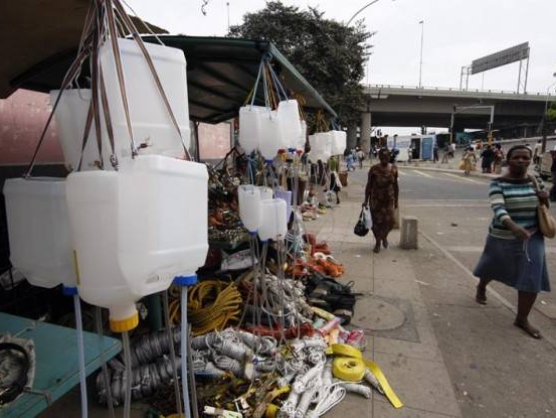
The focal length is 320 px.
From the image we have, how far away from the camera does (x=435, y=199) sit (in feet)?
39.9

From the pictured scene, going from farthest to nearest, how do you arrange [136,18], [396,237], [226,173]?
1. [396,237]
2. [226,173]
3. [136,18]

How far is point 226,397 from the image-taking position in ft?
7.67

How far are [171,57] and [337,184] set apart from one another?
10305 millimetres

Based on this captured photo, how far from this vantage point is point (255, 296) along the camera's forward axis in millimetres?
2553

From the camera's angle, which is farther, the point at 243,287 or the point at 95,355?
the point at 243,287

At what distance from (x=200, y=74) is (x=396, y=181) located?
4.30 m

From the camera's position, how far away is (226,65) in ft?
8.23

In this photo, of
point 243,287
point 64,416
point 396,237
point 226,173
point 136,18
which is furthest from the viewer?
point 396,237

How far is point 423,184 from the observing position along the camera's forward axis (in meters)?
16.9

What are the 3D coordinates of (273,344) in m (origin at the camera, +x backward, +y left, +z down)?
(-2.76, 0.04, 1.16)

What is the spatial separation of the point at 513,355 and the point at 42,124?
16.7 ft

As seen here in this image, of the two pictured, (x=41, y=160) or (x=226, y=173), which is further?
(x=226, y=173)

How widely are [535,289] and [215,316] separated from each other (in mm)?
3113

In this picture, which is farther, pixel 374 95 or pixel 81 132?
pixel 374 95

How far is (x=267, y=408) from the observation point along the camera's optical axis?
2.23m

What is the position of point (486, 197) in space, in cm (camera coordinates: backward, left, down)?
(-1205, -761, -41)

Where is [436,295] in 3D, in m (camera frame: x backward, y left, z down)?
(-4.28, -2.07, 1.13)

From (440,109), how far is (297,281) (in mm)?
44174

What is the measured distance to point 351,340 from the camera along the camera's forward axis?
124 inches

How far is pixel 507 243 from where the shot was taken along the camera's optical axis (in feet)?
11.2

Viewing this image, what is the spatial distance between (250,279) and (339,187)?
27.6 ft

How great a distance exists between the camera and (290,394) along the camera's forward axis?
2345 millimetres
